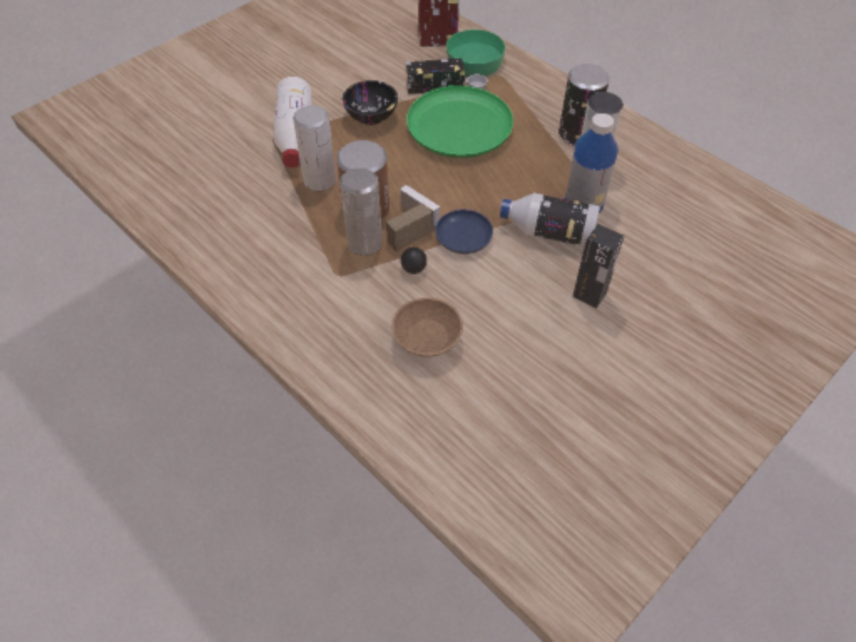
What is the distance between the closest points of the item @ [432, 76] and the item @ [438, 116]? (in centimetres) approx. 1.3 cm
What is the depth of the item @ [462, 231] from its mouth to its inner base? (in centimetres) approx. 1.4 cm
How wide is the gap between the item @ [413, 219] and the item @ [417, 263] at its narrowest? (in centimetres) approx. 2.4 cm
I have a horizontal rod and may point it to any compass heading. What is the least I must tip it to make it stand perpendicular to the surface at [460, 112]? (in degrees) approx. 90°
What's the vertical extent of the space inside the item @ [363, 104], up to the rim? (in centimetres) approx. 4.1 cm
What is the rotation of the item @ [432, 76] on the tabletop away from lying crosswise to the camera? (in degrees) approx. 7°
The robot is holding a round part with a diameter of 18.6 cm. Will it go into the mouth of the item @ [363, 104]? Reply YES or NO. NO
